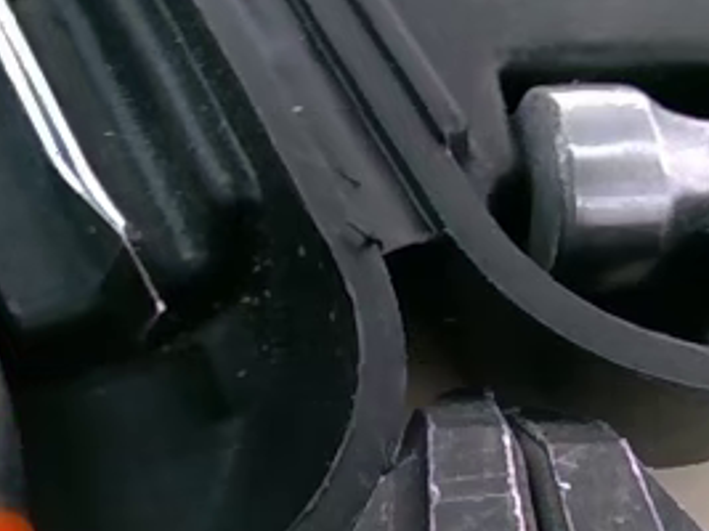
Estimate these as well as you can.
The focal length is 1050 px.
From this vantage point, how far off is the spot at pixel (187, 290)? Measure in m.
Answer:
Approximately 0.124m.
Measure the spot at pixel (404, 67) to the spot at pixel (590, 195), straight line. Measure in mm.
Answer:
That's roughly 25mm.
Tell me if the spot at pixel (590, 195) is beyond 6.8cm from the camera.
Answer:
Yes.
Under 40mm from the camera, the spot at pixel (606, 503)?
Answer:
No.
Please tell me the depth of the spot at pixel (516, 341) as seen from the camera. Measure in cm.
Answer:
It's 10.3cm away.
